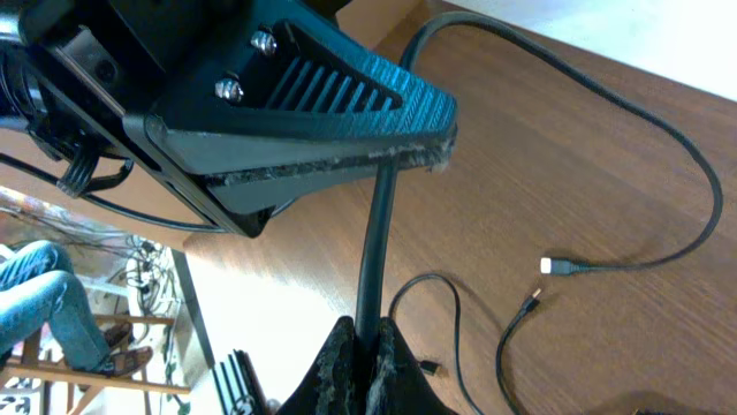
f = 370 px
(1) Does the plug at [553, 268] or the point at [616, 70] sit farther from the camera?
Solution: the point at [616, 70]
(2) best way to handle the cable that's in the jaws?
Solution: Keep the grip gentle and move it slowly with some slack, so it doesn't kink or strain the connector.
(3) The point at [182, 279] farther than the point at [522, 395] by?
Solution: 1837 mm
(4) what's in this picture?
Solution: A black gripper is holding a dark cable over a brown surface with other cable ends lying on it, and a seated person's legs and a tangle of wires are visible off to the left.
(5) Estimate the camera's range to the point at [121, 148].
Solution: 121 mm
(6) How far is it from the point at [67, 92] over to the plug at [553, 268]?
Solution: 489 mm
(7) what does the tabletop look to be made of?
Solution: It looks like wood or a wood-look laminate.
